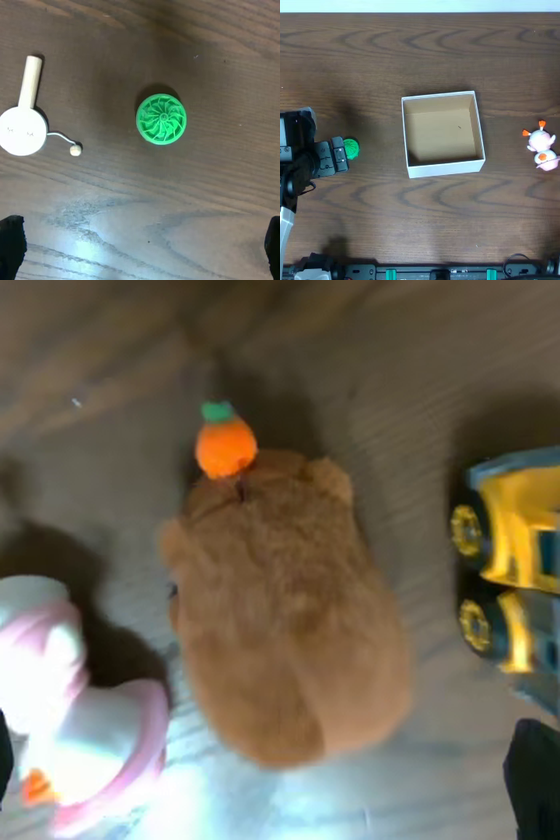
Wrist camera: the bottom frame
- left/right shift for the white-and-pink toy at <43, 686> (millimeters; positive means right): -78
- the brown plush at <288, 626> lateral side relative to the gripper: right
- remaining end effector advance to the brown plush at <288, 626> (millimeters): 64
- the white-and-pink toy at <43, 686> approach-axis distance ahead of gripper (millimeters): 83
